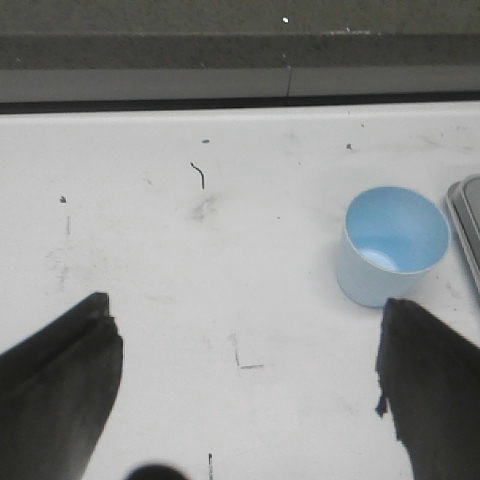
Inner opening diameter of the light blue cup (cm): 7.2
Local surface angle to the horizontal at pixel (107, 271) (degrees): 0
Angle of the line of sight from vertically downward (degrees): 31
